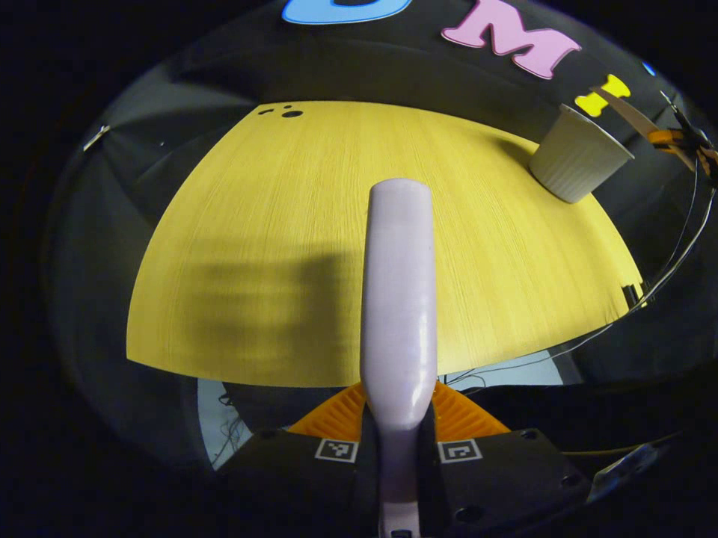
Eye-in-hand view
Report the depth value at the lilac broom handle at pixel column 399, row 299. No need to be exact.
0.11 meters
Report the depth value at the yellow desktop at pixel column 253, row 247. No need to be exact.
0.27 meters
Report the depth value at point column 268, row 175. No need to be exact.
0.34 meters
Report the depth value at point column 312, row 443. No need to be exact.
0.07 meters
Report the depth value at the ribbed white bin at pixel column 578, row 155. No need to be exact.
0.28 meters
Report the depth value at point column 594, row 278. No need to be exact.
0.29 meters
